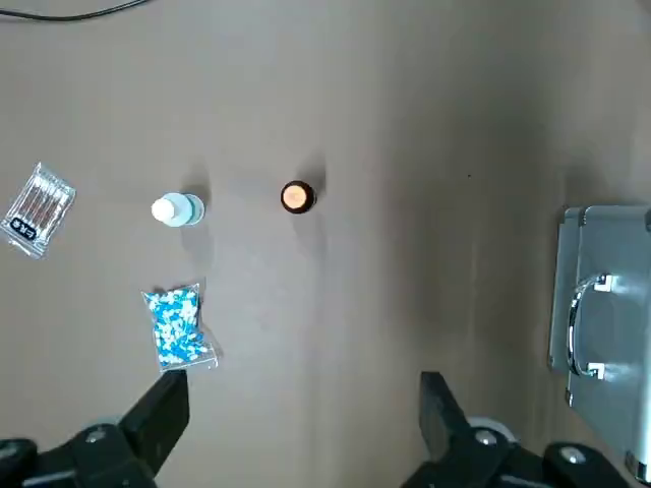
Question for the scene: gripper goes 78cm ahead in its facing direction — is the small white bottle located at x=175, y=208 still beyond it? nope
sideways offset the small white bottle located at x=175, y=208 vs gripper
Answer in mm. left: 195mm
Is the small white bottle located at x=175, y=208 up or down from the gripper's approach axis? up
